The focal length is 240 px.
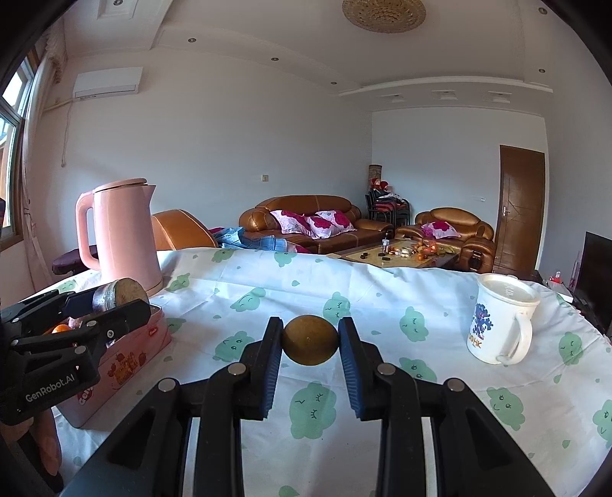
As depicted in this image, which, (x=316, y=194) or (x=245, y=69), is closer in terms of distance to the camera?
(x=245, y=69)

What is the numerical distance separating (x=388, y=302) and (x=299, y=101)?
3601mm

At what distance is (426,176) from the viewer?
3660 mm

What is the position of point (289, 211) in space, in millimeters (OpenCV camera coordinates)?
(-239, -632, 2816)

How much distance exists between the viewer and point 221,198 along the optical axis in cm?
254.9

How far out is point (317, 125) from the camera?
3.268 m

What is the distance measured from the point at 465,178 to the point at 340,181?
223.2 cm

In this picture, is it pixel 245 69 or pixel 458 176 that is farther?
pixel 458 176

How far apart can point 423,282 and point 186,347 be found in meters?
0.365

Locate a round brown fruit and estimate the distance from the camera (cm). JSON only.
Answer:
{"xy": [311, 339], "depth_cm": 10.5}

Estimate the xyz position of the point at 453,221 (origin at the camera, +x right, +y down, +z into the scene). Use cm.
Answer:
(223.1, -64.7, 309.8)

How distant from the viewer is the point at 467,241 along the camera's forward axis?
2670mm

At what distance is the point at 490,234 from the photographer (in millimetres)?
2747

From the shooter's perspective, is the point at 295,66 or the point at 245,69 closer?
the point at 245,69

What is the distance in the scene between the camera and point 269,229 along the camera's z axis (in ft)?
8.317

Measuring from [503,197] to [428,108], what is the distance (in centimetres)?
211.0

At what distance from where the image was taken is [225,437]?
4.7cm

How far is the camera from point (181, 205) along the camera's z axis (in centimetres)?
222.9
